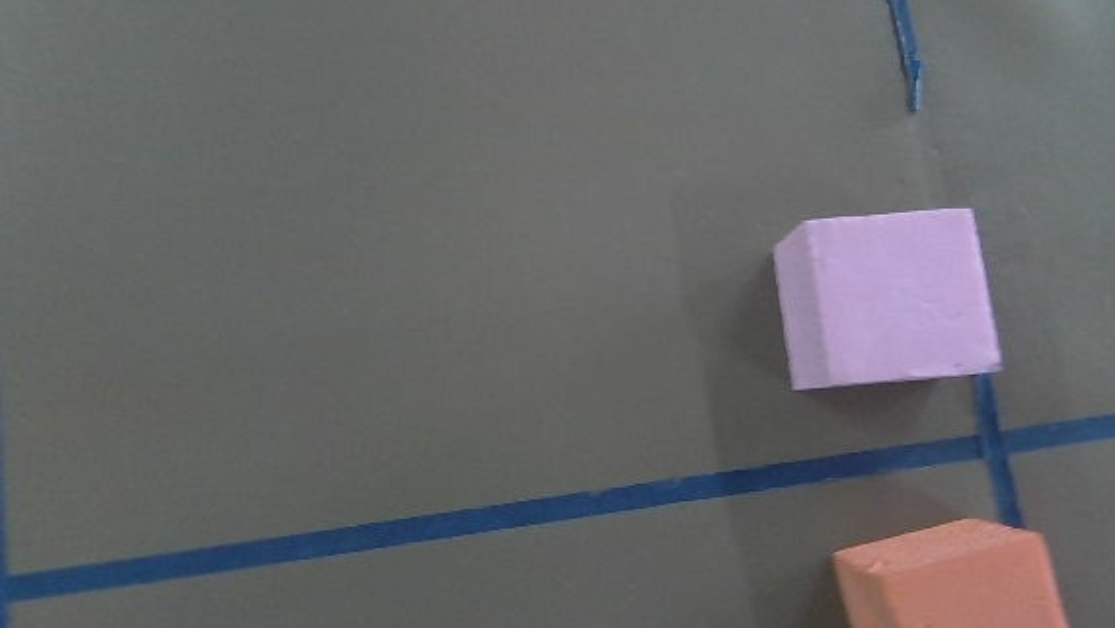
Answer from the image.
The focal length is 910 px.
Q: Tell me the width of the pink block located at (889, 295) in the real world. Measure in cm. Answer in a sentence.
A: From the image, the width of the pink block located at (889, 295) is estimated at 8 cm.
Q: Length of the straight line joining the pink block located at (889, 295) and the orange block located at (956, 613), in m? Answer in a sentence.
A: The pink block located at (889, 295) and the orange block located at (956, 613) are 0.11 m apart.
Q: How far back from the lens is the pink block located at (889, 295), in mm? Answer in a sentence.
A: The range from the camera to the pink block located at (889, 295) is 324 mm.
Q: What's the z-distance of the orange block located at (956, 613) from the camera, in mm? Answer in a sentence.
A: The distance between the lens and the orange block located at (956, 613) is 302 mm.
